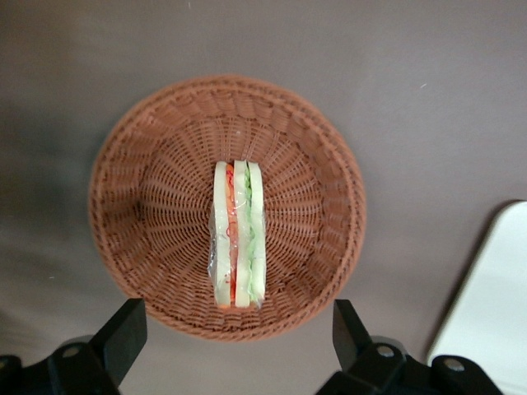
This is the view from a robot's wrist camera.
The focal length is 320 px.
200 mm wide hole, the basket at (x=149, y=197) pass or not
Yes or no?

No

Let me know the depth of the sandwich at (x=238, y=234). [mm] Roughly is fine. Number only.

301

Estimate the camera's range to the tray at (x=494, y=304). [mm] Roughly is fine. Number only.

407

